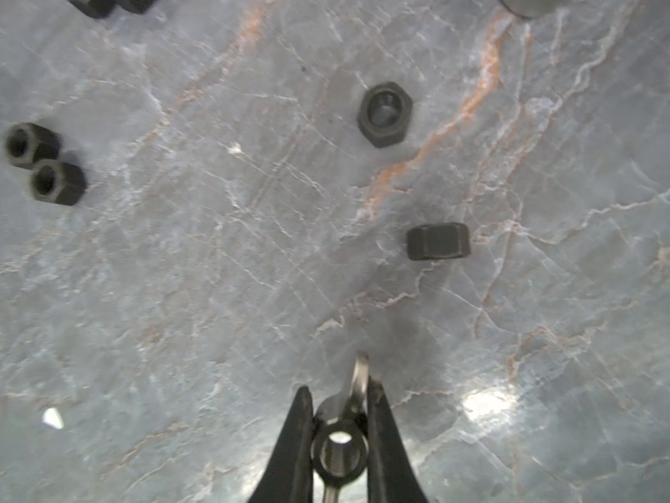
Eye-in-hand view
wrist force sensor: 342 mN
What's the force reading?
342 mN

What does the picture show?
A gripper reaches in from the bottom over a veined grey surface where several dark hex nuts lie scattered.

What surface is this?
Grey marble-patterned surface with veins

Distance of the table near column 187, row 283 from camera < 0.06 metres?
Nope.

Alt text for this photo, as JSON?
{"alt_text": "Dark hex nuts scattered on a grey marbled surface, with a gripper at the bottom edge"}

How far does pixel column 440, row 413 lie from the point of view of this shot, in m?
About 0.118 metres from the camera.

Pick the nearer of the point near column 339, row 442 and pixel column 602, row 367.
I'd say the point near column 339, row 442.

